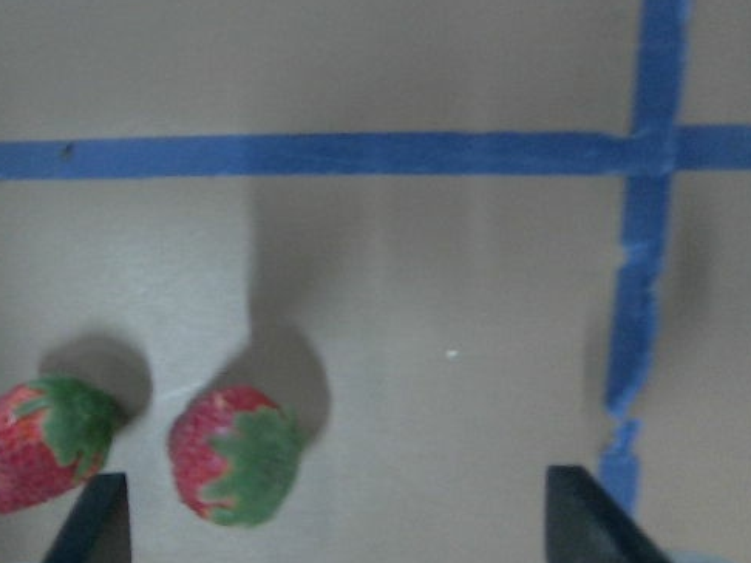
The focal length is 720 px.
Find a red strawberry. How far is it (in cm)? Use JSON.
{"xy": [234, 444], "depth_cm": 16.2}
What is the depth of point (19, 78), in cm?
17.9
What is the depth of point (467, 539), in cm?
18.2
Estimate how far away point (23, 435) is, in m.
0.174
